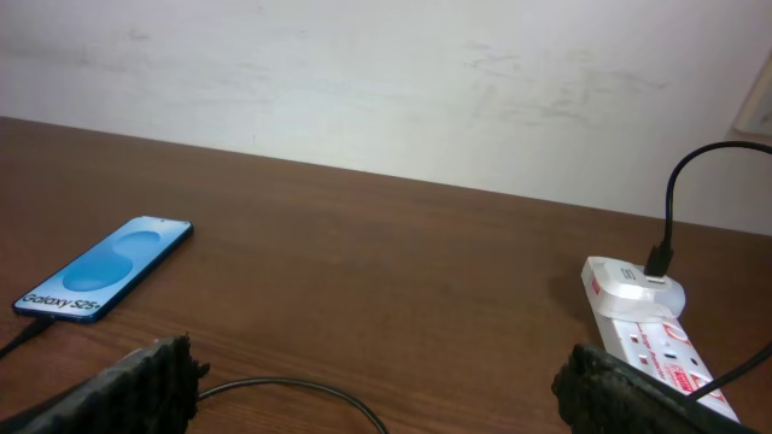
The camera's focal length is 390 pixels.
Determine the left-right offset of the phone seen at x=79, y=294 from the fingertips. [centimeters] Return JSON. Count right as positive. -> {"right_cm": -26.4}
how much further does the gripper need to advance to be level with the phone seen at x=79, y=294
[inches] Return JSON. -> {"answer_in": 8.0}
